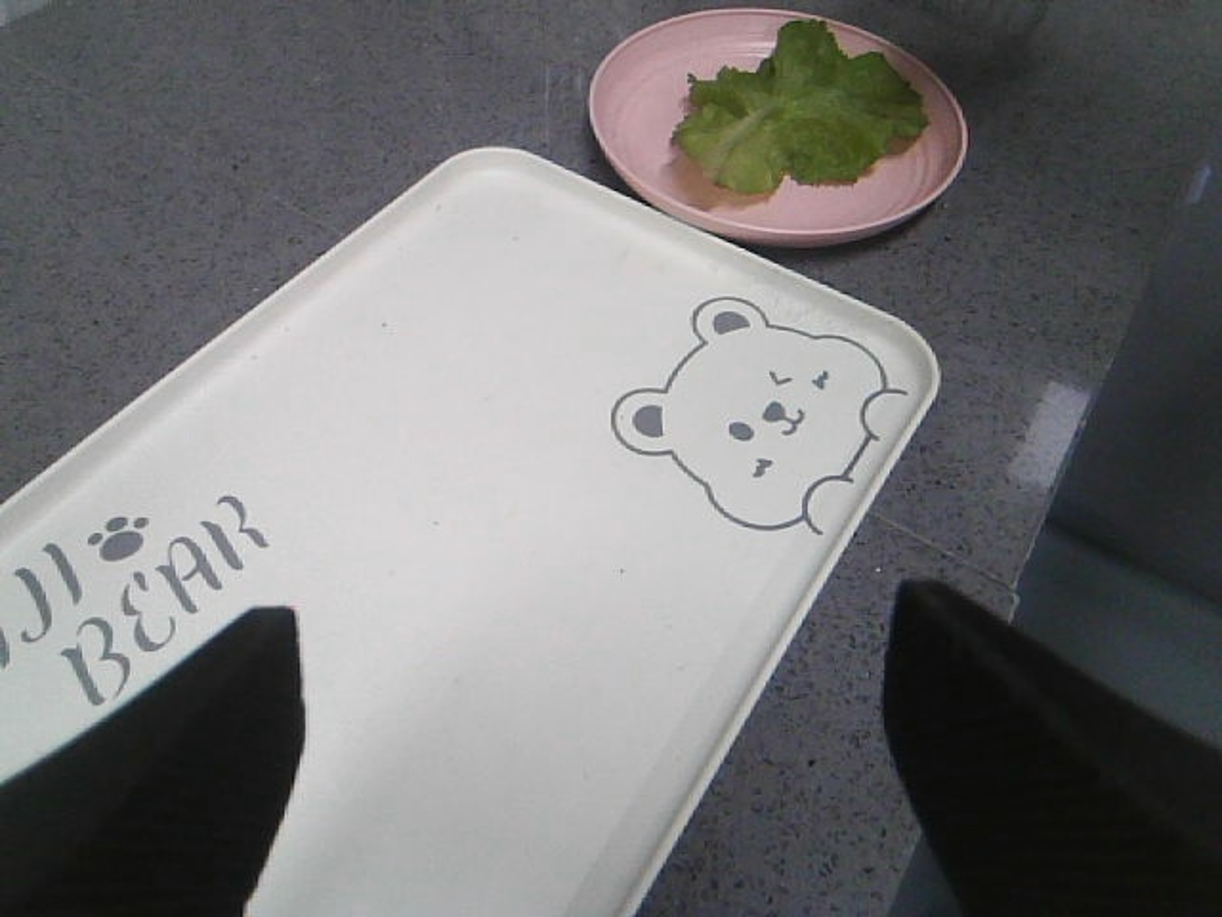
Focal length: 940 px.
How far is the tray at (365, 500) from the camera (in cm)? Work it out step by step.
Real size ≈ 26.5 cm
Edges: (162, 382), (741, 720)
Size in pixels = √((741 − 162)² + (720 − 382)²) = 670 px
Distance from the camera = focal length × real size / size in pixels = 940 × 26.5 / 670 = 37.2 cm
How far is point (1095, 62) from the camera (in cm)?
58.5
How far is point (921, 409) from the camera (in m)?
0.397
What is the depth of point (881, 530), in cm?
37.3
